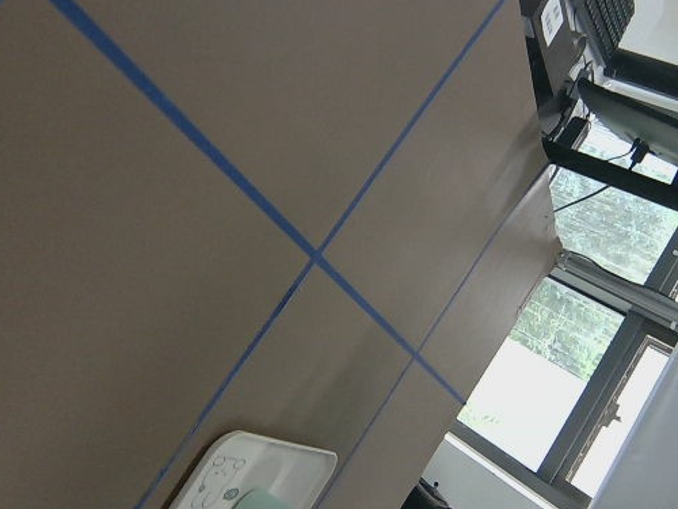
I'm trying to figure out if the spot at pixel (317, 411) or the spot at pixel (652, 189) is closer to the camera. Which? Tell me briefly.
Answer: Should be the spot at pixel (317, 411).
The spot at pixel (91, 249) is how far from the camera? No need to be exact. Tell me briefly.
Answer: About 45 cm from the camera.
What's the range from the camera to the spot at pixel (132, 102)? No need to be exact. Tell me briefly.
Answer: Depth: 42 cm.
whether the spot at pixel (491, 230) is farther from the viewer than the spot at pixel (457, 107)
True or false?
Answer: true
